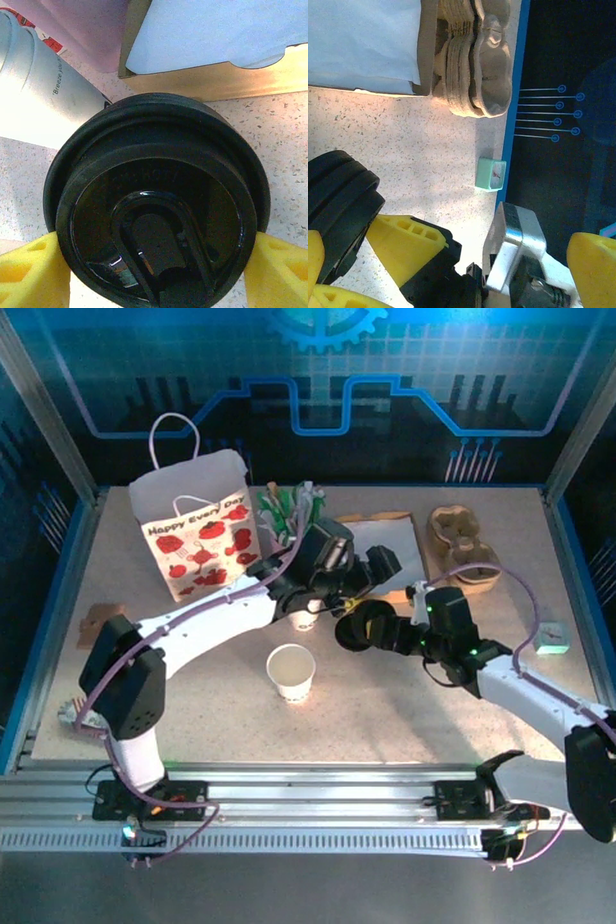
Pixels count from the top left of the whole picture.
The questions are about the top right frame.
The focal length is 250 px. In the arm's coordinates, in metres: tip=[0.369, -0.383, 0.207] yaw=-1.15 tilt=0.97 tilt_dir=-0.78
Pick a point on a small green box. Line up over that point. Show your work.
Small green box: pixel (491, 174)
Going straight down, the gripper lands at: (345, 205)
Gap right in the image ≈ 0.346 m
Gap up in the image ≈ -0.067 m (measured parallel to the ground, though from here the point appears above the landing spot)
Image right, in the arm's axes = (cos(yaw), sin(yaw)) = (cos(-1.15), sin(-1.15)) = (0.408, -0.913)
Image up, in the arm's axes = (-sin(yaw), cos(yaw)) = (0.913, 0.408)
Move = gap right × image right + gap up × image up = 0.346 × (0.408, -0.913) + (-0.067) × (0.913, 0.408) = (0.080, -0.343) m
New position = tip + move = (0.369, -0.383) + (0.080, -0.343) = (0.449, -0.726) m
Distance to move = √(0.080² + (-0.343)²) = 0.352 m
Lined up before the move (within 0.02 m)? 0.352 ≥ 0.02, so no
